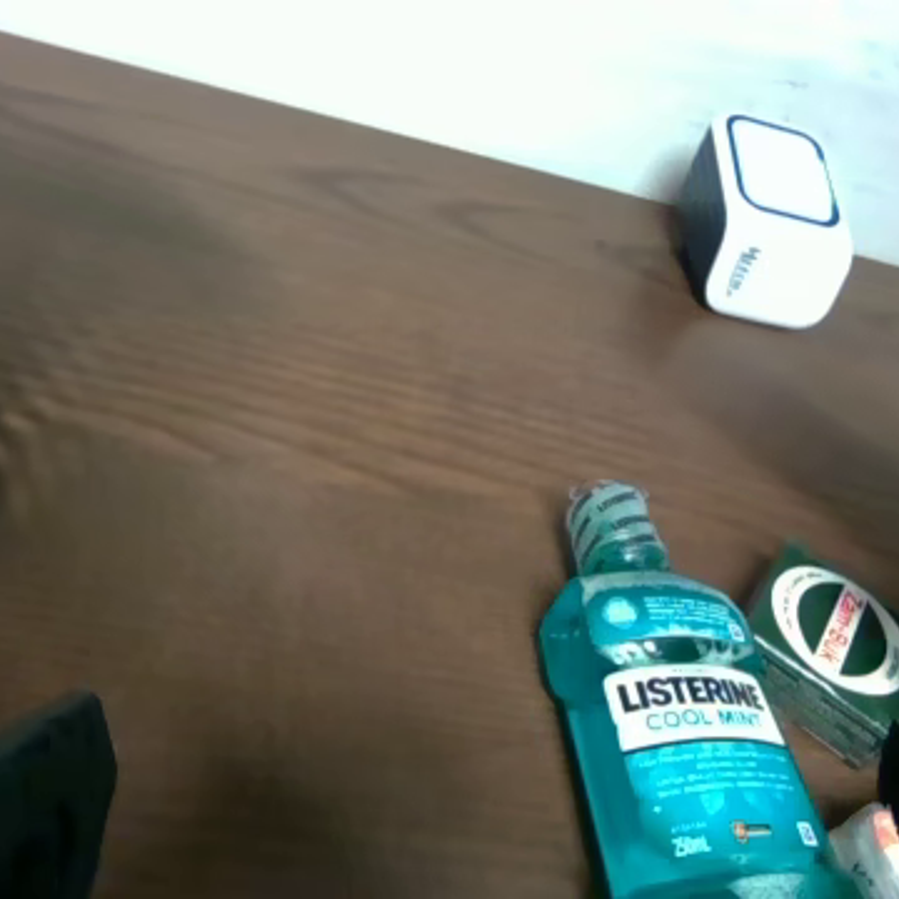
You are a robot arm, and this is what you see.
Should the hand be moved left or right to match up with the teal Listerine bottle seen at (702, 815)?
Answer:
right
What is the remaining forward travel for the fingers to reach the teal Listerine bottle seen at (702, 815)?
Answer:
around 8.2 centimetres
